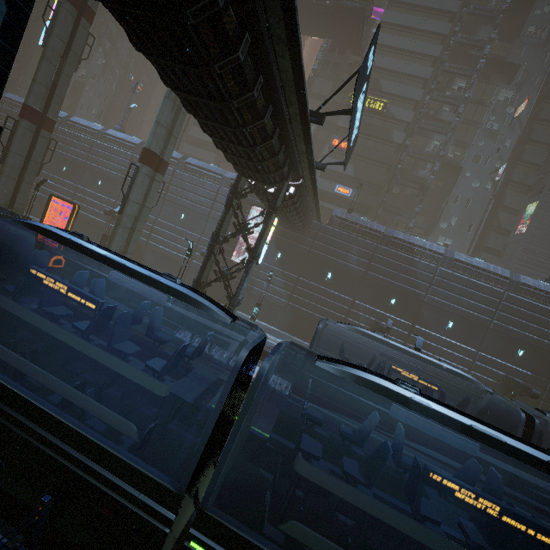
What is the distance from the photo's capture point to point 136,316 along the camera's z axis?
7117mm

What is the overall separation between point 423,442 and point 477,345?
1971cm

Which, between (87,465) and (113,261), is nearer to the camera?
(87,465)

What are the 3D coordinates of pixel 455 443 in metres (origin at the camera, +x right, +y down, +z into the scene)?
(4.03, 3.74, 6.12)

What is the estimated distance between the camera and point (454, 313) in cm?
2581

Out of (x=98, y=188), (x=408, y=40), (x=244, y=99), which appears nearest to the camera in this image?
(x=244, y=99)

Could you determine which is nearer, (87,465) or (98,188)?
(87,465)

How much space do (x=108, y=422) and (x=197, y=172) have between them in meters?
30.8

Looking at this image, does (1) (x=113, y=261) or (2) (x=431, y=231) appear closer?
(1) (x=113, y=261)

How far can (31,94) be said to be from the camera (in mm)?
20078

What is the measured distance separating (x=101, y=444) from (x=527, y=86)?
55769 millimetres

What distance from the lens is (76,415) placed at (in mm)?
6430

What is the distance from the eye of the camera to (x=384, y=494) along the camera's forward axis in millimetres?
5355

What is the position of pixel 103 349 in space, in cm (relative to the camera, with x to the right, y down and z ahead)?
(-377, 164, 605)

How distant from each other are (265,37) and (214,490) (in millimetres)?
10029

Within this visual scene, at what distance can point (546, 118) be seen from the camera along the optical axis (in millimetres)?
37156

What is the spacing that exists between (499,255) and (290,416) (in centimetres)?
4456

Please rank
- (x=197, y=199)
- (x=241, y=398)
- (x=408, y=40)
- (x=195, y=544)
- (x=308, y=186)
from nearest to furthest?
1. (x=195, y=544)
2. (x=241, y=398)
3. (x=308, y=186)
4. (x=197, y=199)
5. (x=408, y=40)

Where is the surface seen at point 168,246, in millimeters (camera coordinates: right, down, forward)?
(-12328, -3317, 31688)

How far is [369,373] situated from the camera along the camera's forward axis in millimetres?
5410

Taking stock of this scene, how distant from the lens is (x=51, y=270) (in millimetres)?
19125

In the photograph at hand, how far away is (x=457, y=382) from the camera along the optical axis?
25.6 meters

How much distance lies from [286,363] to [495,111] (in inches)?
1749
